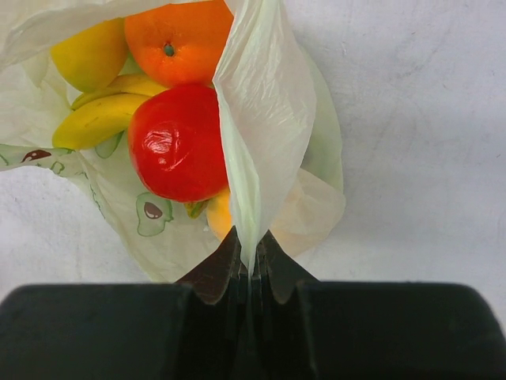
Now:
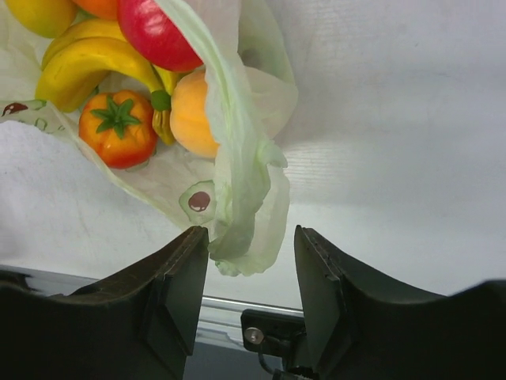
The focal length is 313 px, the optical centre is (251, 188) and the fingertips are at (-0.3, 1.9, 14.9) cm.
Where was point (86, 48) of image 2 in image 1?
[132, 107]
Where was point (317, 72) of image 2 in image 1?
[385, 162]
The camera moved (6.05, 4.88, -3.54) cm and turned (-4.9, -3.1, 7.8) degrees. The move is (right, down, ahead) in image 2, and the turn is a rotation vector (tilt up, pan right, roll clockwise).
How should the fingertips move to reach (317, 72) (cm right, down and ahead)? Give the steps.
Match in image 1: (385, 162)
Lens distortion: small
With the camera's turn undone = (385, 162) rotated by (4.9, 3.1, -7.8) degrees = (401, 114)
Disparity in x = 401 − 317 = 84 px
Pixels from centre = 401 − 251 = 150 px
Depth = (focal length × move right − pixels from centre × move ahead) / disparity = (313 × 6.05 − 150 × (-3.54)) / 84 = (1893.65 − (-531)) / 84 = 2424.65 / 84 = 28.9 cm
Right of the camera = (x − centre x) × depth / focal length = (317 − 251) × 28.9 / 313 = 6.1 cm
Down from the camera = (y − centre y) × depth / focal length = (72 − 188) × 28.9 / 313 = -10.7 cm
Offset = (right, down, depth) − fingertips = (6.1, -10.7, 28.9) − (-0.3, 1.9, 14.9) = (6.4, -12.6, 14.0) cm
Is that point where the fingertips would close? no
